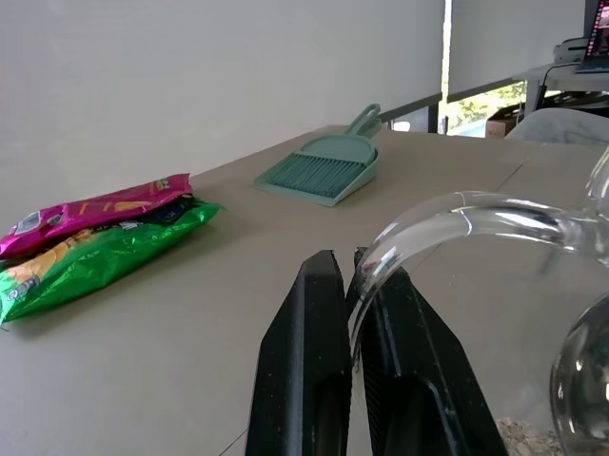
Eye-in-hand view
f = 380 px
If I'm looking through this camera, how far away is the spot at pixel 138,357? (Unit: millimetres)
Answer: 247 mm.
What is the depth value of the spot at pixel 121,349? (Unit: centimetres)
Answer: 25.7 cm.
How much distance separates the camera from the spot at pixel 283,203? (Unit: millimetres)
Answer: 452 mm.
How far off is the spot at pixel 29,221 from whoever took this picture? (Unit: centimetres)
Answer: 37.7 cm.
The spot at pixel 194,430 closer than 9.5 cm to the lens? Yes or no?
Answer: No.
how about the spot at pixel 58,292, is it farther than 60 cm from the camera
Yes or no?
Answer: No.
